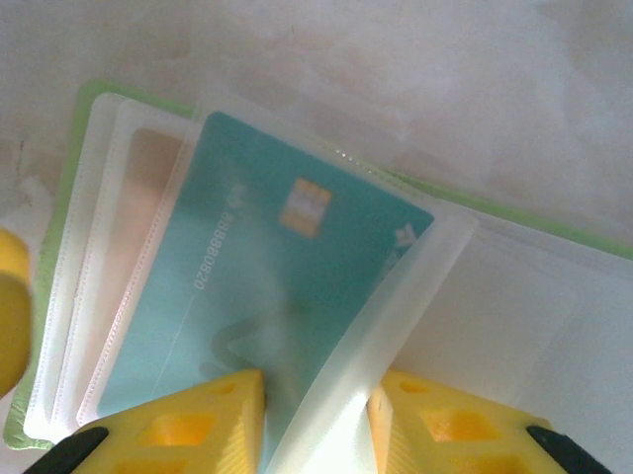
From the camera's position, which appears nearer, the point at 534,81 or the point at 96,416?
the point at 534,81

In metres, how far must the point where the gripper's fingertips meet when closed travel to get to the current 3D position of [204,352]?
0.029

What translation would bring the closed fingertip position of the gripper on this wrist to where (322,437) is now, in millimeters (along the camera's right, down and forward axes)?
(1, 9, -6)

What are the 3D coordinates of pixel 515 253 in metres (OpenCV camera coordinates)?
(0.044, 0.003, 0.086)

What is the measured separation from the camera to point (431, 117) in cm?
8.5

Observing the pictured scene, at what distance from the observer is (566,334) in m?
0.086

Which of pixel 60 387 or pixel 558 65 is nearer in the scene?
pixel 558 65

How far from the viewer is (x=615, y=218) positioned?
0.267 ft

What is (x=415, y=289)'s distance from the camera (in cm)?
8.3

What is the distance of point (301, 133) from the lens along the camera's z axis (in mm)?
90

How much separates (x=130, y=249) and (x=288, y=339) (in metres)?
0.049

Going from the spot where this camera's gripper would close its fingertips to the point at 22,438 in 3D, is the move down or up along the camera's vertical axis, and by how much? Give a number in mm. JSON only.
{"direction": "down", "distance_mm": 24}

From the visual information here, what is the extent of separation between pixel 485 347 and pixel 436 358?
1.1 cm

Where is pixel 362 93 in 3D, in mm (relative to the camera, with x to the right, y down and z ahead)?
(10, -33, 87)

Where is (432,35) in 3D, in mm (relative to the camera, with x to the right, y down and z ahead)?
(25, -44, 83)

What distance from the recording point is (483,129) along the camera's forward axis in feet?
0.275

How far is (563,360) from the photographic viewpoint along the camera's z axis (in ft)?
0.284

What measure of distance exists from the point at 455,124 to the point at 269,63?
0.044 m

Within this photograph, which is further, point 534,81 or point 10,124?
point 10,124

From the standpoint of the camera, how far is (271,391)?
9.2 cm

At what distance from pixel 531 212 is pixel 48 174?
121 mm

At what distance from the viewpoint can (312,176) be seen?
83 mm

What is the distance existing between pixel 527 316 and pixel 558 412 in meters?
0.024

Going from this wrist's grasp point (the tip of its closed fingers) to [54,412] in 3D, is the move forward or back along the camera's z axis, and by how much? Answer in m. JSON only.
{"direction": "forward", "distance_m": 0.019}

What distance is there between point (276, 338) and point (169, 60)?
7.1 cm
